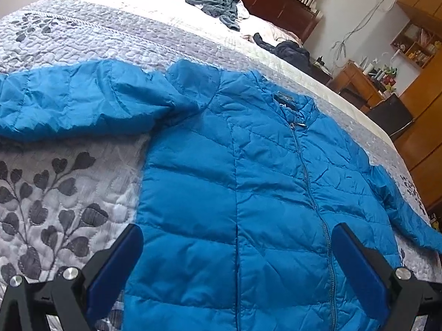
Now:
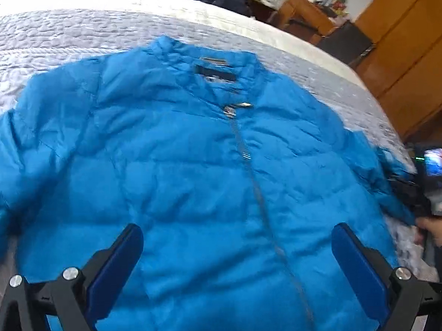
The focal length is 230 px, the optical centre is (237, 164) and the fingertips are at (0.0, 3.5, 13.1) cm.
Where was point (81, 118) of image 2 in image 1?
[211, 94]
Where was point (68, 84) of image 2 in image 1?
[203, 73]
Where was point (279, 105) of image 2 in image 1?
[323, 132]
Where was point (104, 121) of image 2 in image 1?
[222, 101]
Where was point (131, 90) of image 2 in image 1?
[238, 92]
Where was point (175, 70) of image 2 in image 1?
[263, 92]
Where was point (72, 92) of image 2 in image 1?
[206, 79]
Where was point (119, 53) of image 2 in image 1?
[228, 70]
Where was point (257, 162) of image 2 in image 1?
[305, 155]
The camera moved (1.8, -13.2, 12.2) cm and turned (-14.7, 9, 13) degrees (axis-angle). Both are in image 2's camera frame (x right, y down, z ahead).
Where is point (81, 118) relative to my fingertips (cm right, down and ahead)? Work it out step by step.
Same point in image 1: (211, 94)
Lens distortion: noticeable, but triangulation still works here
Without the rotation = (211, 94) rotated by (14.7, -9, -13) degrees = (143, 32)
Shift in y = 32 − 118 = -86 px
Pixels from centre = 32 − 164 = -132 px
Depth = (focal length × move down − pixels from centre × move ahead) / shift = (230 × (-13.2) − (-132) × 12.2) / (-86) = (-3036 − (-1610.4)) / (-86) = -1425.6 / (-86) = 16.6 cm
Right of the camera ≈ -13.8 cm
Down from the camera ≈ -4.0 cm
From the fingertips = (right, down, depth) − fingertips = (-13.8, -4.0, 16.6) − (0.0, 3.5, 13.1) = (-13.8, -7.5, 3.5) cm
Would the fingertips close on that exact spot? no
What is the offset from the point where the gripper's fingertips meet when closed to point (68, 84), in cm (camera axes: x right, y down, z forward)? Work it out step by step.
Same point in image 1: (203, 73)
Lens distortion: too large to triangulate
Depth ≈ 17.5 cm
Right of the camera ≈ -17.2 cm
Down from the camera ≈ -8.1 cm
From the fingertips = (right, down, depth) − fingertips = (-17.2, -8.1, 17.5) − (0.0, 3.5, 13.1) = (-17.2, -11.6, 4.4) cm
Would the fingertips close on that exact spot? no
